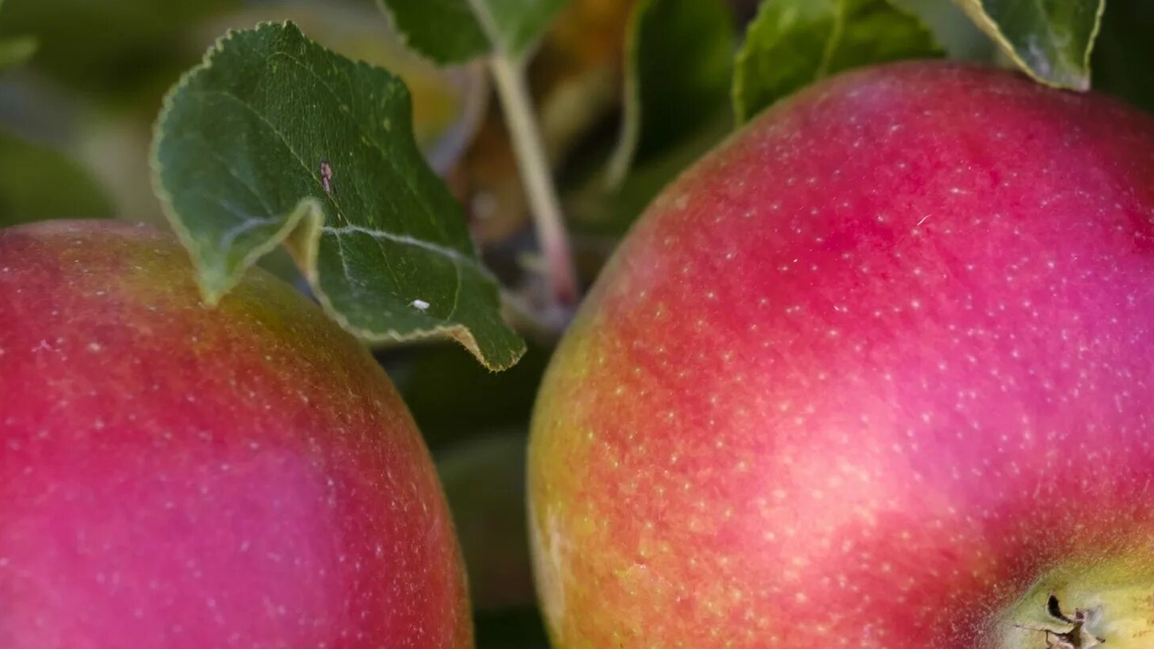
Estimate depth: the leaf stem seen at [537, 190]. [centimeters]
Relative to the camera, the leaf stem seen at [537, 190] sits at a depth of 29.0 cm.

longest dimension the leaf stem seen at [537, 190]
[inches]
The longest side of the leaf stem seen at [537, 190] is approximately 1.1 in.

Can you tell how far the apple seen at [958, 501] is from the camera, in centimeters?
From the lens, the apple seen at [958, 501] is about 23.1 cm away.

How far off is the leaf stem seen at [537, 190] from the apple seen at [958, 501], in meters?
From the apple seen at [958, 501] to the leaf stem seen at [537, 190] it is 0.077 m.

